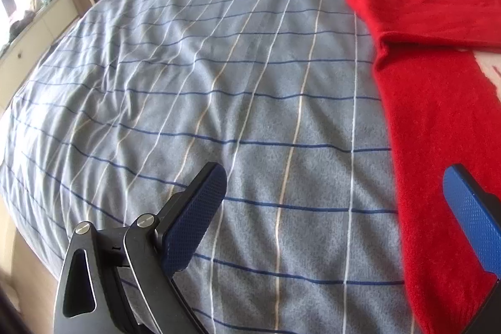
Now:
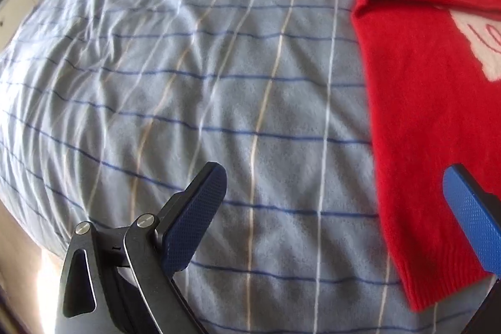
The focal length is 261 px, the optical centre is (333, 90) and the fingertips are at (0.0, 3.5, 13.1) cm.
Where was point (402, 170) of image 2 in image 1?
[428, 238]
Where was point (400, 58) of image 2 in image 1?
[424, 114]
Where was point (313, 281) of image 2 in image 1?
out of view
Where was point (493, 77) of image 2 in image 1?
out of view
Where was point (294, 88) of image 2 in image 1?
[317, 155]
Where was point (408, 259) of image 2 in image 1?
[433, 320]
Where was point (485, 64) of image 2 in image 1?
out of view
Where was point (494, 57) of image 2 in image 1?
out of view
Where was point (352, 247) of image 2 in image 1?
[378, 311]
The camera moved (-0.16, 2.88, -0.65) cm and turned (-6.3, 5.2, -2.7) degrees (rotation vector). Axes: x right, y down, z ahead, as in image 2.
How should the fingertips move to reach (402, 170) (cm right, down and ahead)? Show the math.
Same point in image 1: (428, 238)
Lens distortion: too large to triangulate
Estimated depth ≈ 16.1 cm
Right of the camera ≈ 4.6 cm
Down from the camera ≈ 5.3 cm
From the fingertips = (right, down, depth) − fingertips = (4.6, 5.3, 16.1) − (0.0, 3.5, 13.1) = (4.6, 1.8, 3.0) cm
Between the fingers? no
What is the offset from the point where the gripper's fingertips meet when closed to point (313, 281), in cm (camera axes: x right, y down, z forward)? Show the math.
Same point in image 1: out of view, so can't triangulate
Estimated depth ≈ 13.6 cm
Right of the camera ≈ -1.3 cm
Down from the camera ≈ 12.5 cm
From the fingertips = (right, down, depth) − fingertips = (-1.3, 12.5, 13.6) − (0.0, 3.5, 13.1) = (-1.3, 9.0, 0.5) cm
Between the fingers? no
